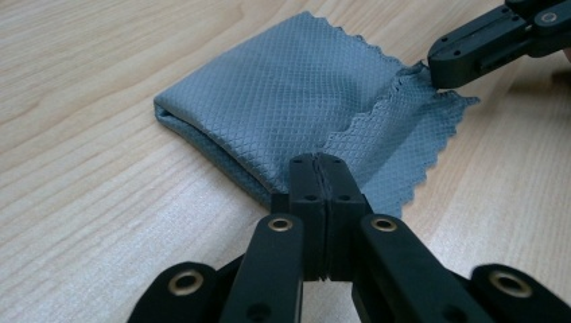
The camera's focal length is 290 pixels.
**Estimate how far from the lens the cloth located at (290, 94) is. No need to be exact.**
133 mm from the camera.

**Of point (497, 164) and point (245, 106), which sits deeper in the scene?**
I'd go with point (497, 164).

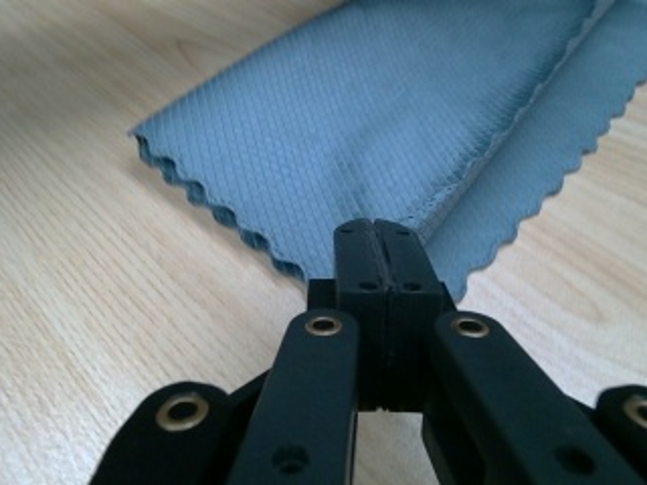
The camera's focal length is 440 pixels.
**Estimate how far from the lens point (486, 85) is. No need to be exact.**
177 mm from the camera.

**Of point (7, 372) and point (174, 75), which sits deeper in the scene?**
I'd go with point (174, 75).

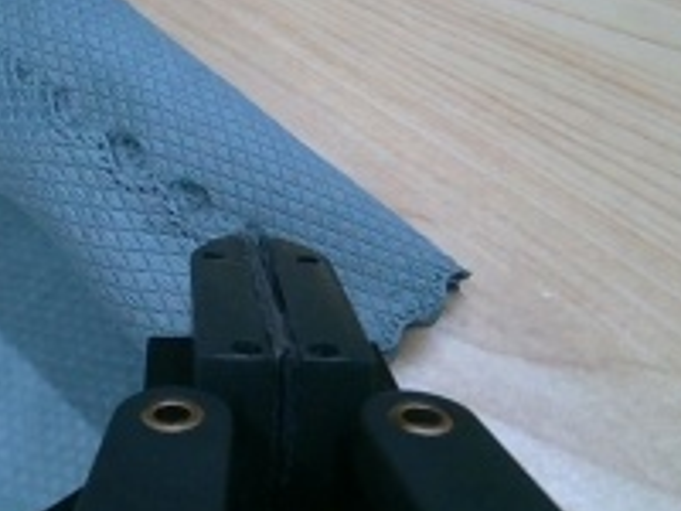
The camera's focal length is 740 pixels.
**Estimate how far from the lens point (127, 437) is. No need to be exact.**
64 mm from the camera.

**Of point (631, 212) and point (66, 434), which sits deeper in the scene?**
I'd go with point (631, 212).

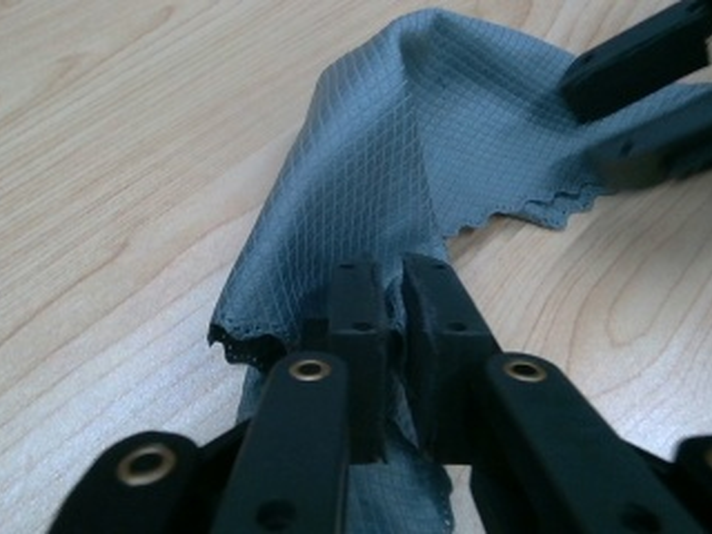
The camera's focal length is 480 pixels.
**Estimate how far from the lens the grey cloth located at (392, 167) is. No need to be exact.**
121 mm from the camera.

**Of point (635, 361) and point (528, 394), which sits deeper in the scene?**
I'd go with point (635, 361).

